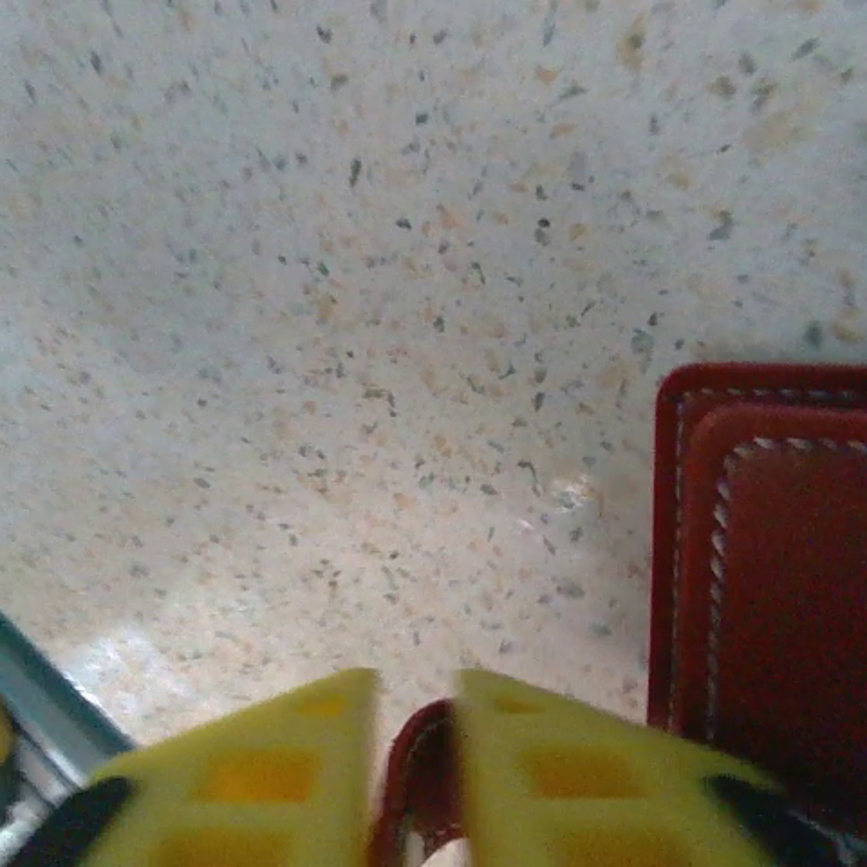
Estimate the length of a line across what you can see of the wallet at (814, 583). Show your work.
Actual size ~ 4.8 cm
Endpoints: (814, 367), (814, 799)
Size in the image = 799 - 367 = 432 px
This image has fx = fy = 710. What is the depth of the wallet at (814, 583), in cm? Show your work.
Distance = focal length * actual size / size in the image = 710 * 4.8 / 432 = 7.9 cm
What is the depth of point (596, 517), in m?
0.108
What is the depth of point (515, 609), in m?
0.122
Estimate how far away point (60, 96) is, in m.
0.157
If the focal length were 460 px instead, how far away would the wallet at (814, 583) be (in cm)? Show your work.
Distance = focal length * actual size / size in the image = 460 * 4.8 / 432 = 5.1 cm
